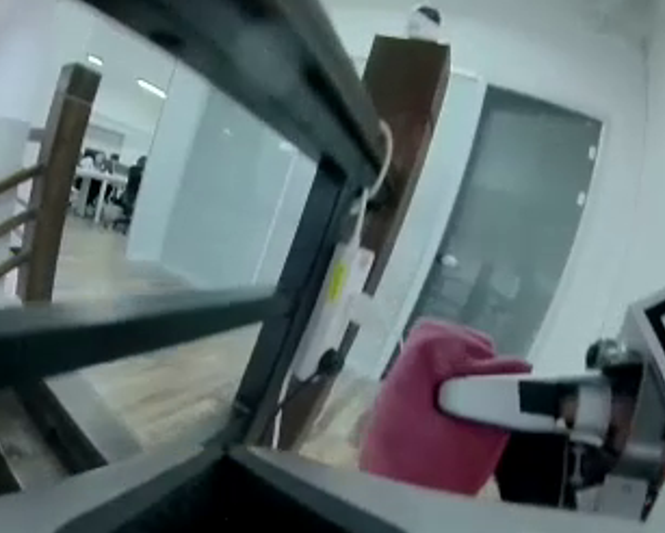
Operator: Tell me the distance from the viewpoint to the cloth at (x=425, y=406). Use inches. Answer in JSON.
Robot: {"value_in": 9}
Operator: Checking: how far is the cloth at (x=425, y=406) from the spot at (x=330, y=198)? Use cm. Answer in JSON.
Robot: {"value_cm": 25}
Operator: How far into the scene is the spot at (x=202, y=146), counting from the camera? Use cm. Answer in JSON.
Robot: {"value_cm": 283}
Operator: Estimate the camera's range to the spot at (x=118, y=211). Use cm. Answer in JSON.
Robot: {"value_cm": 371}
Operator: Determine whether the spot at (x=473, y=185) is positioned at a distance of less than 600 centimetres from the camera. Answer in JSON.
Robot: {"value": true}
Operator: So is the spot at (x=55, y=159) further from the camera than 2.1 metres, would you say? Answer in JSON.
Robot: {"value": false}
